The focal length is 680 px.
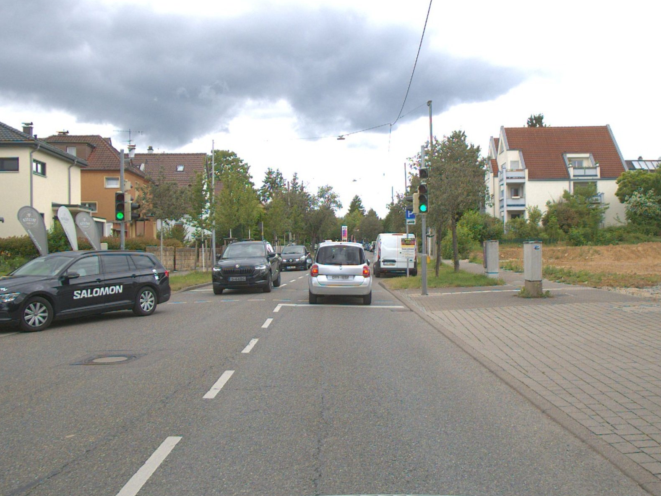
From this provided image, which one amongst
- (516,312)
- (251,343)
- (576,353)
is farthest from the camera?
(516,312)

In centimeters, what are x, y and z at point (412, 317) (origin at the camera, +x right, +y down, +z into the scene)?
(181, 147, 1490)

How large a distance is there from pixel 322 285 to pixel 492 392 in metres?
9.81

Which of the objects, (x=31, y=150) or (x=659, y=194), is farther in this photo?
(x=659, y=194)

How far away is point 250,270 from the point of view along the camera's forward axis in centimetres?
2133

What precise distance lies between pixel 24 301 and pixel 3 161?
94.1 ft

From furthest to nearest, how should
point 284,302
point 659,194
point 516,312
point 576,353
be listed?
point 659,194 > point 284,302 > point 516,312 > point 576,353

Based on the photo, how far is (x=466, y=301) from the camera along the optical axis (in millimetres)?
17415

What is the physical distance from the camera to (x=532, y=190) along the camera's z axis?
6901 centimetres

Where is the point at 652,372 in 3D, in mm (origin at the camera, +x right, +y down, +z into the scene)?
(3794, 1401, 7822)

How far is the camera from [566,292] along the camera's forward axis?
1880cm

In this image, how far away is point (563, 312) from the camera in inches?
549

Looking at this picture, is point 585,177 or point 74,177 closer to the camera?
point 74,177

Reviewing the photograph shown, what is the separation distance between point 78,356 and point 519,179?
66.9 metres

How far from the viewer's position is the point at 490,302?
16983 mm

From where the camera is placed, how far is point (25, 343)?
11847 millimetres

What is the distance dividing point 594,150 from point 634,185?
916cm

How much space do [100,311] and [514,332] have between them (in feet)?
28.0

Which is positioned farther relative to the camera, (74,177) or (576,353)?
(74,177)

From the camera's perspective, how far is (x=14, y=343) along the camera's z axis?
11916 millimetres

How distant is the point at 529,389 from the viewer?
24.1ft

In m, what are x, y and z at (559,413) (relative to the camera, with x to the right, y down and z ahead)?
(2.15, 1.48, 6.27)

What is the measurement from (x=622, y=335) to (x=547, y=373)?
347 centimetres
